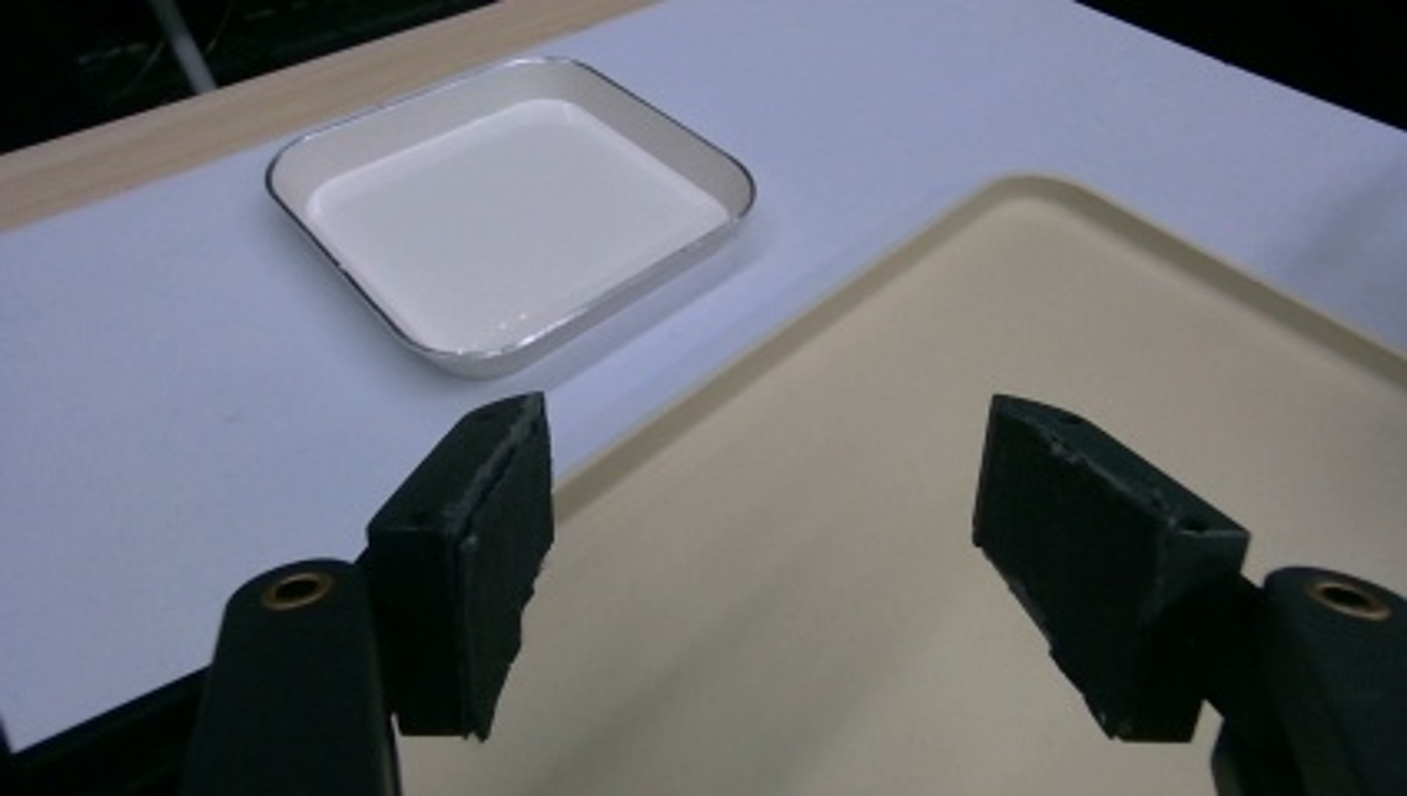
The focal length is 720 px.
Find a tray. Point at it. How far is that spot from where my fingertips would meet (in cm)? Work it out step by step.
Where the fingertips would meet: pixel (765, 446), depth ~ 11.4 cm
Tray: pixel (516, 197), depth ~ 31.5 cm
Forward = object depth - fingertip depth = 31.5 - 11.4 = 20.1 cm
Right of the fingertips ~ -9.2 cm
Down from the fingertips ~ -9.6 cm
Distance = sqrt(forward**2 + right**2 + down**2) = sqrt(20.1**2 + (-9.2)**2 + (-9.6)**2) = 24.1 cm
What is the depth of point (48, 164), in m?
0.331
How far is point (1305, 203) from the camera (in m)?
0.340
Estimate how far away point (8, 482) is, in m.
0.220
